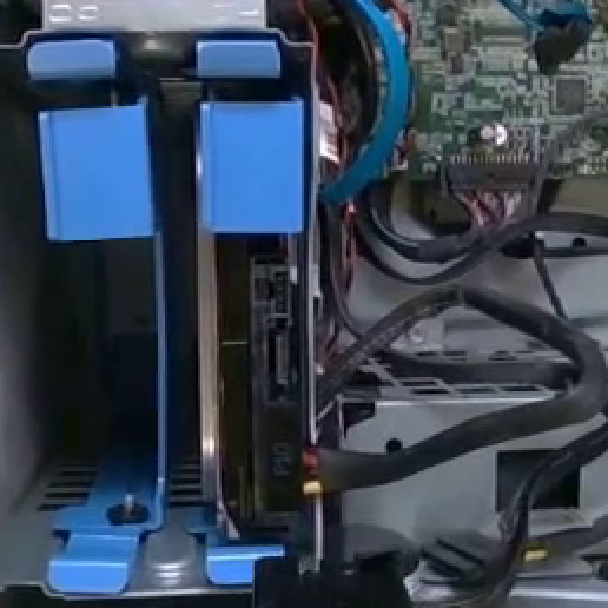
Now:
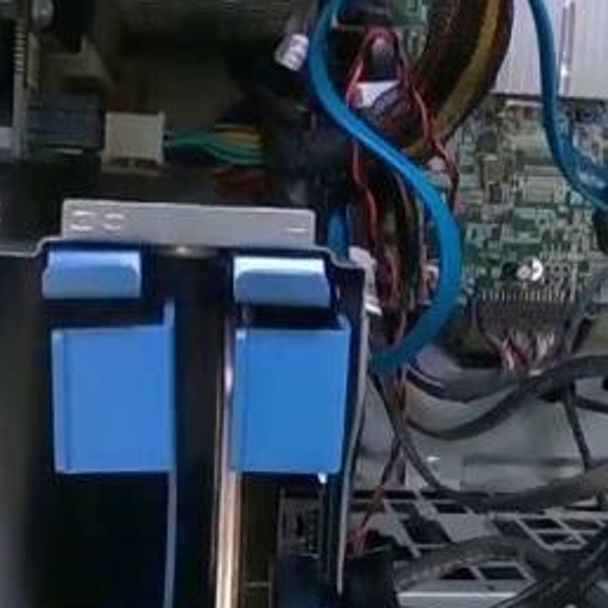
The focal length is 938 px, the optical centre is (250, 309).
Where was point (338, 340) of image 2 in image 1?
[292, 111]
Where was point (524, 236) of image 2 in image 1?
[486, 103]
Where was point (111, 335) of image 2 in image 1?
[92, 115]
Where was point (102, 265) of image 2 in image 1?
[80, 48]
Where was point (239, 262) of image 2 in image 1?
[201, 45]
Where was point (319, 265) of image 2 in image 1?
[271, 43]
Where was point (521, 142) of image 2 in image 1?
[479, 15]
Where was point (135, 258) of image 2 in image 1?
[109, 44]
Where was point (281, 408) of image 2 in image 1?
[246, 174]
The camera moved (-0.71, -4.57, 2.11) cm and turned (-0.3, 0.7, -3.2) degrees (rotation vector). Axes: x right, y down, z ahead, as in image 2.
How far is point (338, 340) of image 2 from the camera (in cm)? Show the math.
Same point in image 1: (292, 111)
Lens distortion: small
Without the rotation = (292, 111) rotated by (0.3, -0.7, 3.2) degrees = (292, 108)
Disparity in y = 108 - 340 = -232 px
Pixels from centre = 108 - 309 = -201 px
Depth = (focal length * move down - pixels from centre * move ahead) / disparity = (938 * (-4.57) - (-201) * 2.11) / (-232) = (-4286.66 - (-424.11)) / (-232) = -3862.55 / (-232) = 16.6 cm
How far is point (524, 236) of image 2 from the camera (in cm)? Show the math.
Same point in image 1: (486, 103)
Lens distortion: small
Without the rotation = (486, 103) rotated by (0.3, -0.7, 3.2) degrees = (485, 112)
Disparity in y = 112 - 236 = -124 px
Pixels from centre = 112 - 309 = -197 px
Depth = (focal length * move down - pixels from centre * move ahead) / disparity = (938 * (-4.57) - (-197) * 2.11) / (-124) = (-4286.66 - (-415.67)) / (-124) = -3870.99 / (-124) = 31.2 cm
